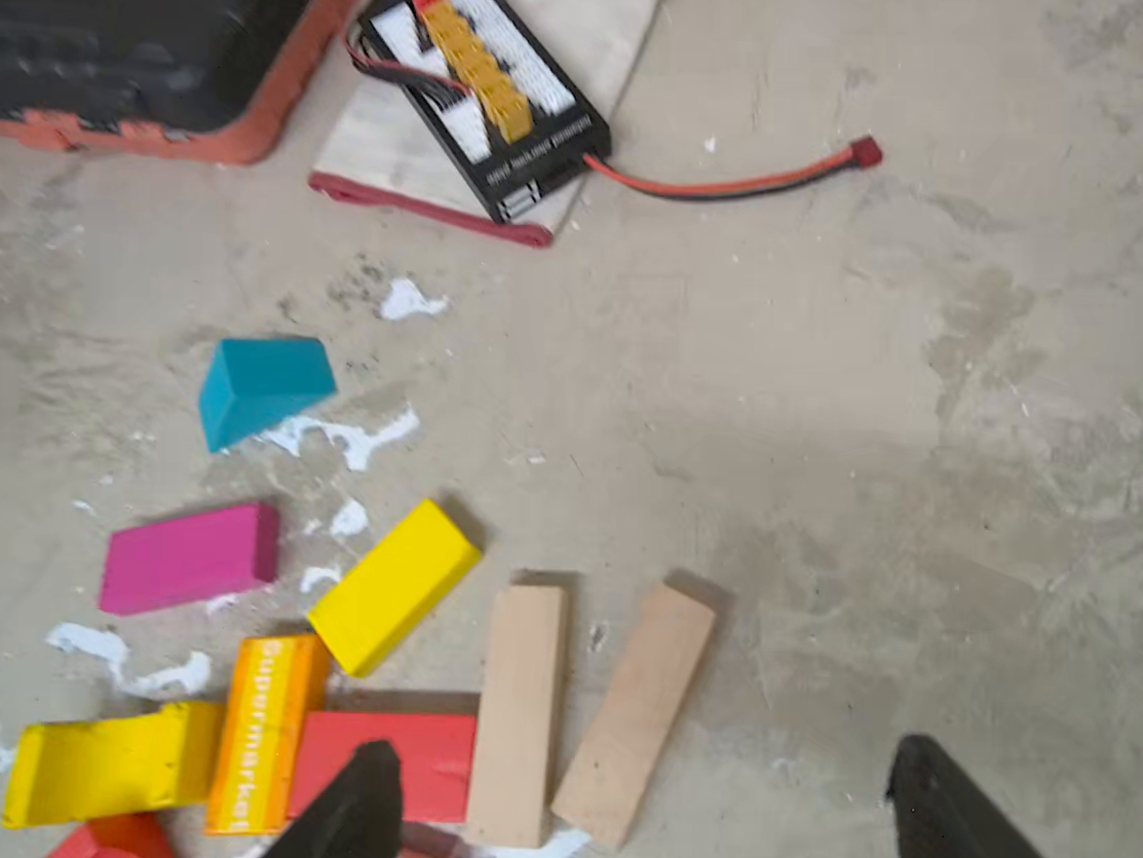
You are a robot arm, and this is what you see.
Pulling the orange block seen at (283, 664) to centre it in the picture: is the leading edge its right or left side?
Options: right | left
right
Suppose the left side of the image were blacked out. Would the orange block seen at (283, 664) be hidden?
Options: no | yes
yes
